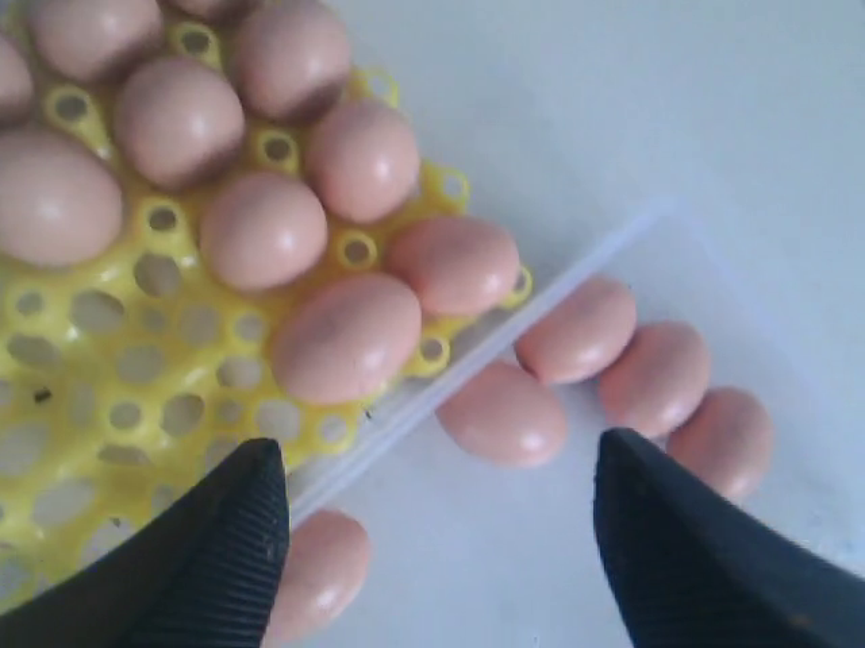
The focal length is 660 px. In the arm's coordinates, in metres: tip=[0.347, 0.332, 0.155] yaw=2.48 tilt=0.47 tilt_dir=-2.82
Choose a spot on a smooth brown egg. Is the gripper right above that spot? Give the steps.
Smooth brown egg: pixel (506, 419)
Going straight down, the gripper lands at: (339, 403)
Offset right in the picture ≈ 0.067 m
Offset up in the picture ≈ -0.008 m
Picture right, in the arm's axes = (cos(yaw), sin(yaw)) = (cos(2.48), sin(2.48)) = (-0.789, 0.614)
Picture up, in the arm's axes = (-sin(yaw), cos(yaw)) = (-0.614, -0.789)
Move = offset right × picture right + offset up × picture up = 0.067 × (-0.789, 0.614) + (-0.008) × (-0.614, -0.789) = (-0.048, 0.047) m
Target = tip + move = (0.347, 0.332) + (-0.048, 0.047) = (0.299, 0.379) m
Length of the move = √((-0.048)² + 0.047²) = 0.067 m
Lined up (within 0.02 m)? 0.067 ≥ 0.02, so no
